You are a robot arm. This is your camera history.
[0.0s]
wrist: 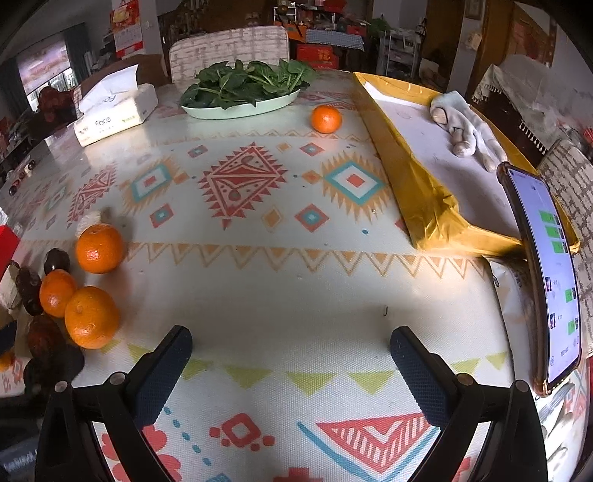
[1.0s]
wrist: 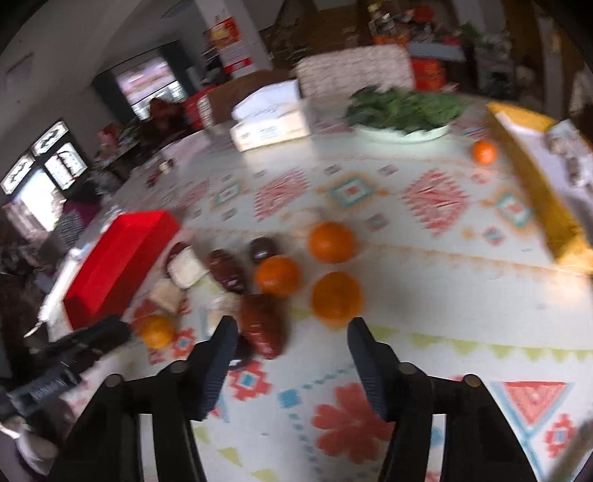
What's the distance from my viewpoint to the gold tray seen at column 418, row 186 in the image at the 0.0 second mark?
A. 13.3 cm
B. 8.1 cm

A.

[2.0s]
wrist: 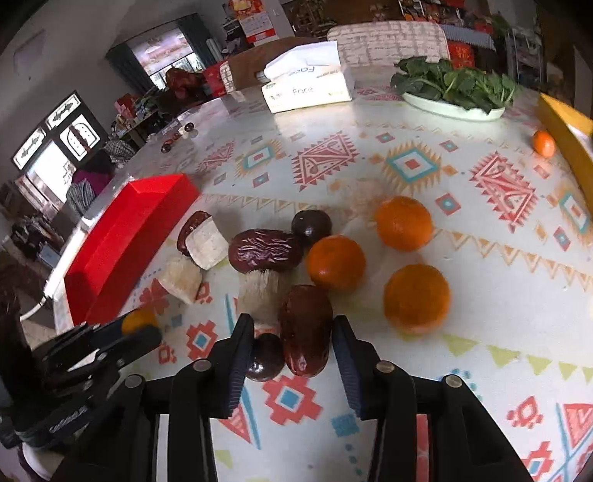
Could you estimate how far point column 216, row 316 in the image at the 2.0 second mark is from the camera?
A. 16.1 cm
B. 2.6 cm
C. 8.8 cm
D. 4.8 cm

A.

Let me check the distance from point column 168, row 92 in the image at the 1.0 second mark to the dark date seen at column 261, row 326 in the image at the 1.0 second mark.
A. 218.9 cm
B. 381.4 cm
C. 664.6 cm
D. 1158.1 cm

C.

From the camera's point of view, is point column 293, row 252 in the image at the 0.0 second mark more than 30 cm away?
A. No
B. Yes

A.

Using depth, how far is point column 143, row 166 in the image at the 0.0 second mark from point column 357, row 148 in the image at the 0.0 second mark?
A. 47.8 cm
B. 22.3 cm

B.

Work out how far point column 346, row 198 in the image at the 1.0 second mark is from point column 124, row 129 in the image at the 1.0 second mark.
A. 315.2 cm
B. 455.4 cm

B.

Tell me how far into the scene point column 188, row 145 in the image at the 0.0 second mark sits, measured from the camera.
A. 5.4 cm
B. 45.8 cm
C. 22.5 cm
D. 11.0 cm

C.

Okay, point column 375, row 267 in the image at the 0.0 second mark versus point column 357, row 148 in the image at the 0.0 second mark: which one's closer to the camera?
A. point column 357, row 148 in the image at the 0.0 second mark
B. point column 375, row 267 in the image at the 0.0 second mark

B.

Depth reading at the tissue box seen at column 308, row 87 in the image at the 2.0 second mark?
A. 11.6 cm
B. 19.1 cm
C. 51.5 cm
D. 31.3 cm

D.

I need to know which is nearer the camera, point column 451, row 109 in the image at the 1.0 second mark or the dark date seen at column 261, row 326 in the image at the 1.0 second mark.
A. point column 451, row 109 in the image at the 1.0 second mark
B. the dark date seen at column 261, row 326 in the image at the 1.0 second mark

B.

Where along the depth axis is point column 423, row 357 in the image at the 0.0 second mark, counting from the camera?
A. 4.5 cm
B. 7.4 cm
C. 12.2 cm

B.

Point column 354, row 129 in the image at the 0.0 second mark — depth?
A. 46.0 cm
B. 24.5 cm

B.

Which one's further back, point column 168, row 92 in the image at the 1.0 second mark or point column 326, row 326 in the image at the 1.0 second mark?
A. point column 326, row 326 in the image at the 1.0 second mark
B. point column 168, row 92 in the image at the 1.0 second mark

B.

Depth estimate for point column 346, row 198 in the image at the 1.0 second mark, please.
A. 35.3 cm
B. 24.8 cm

B.

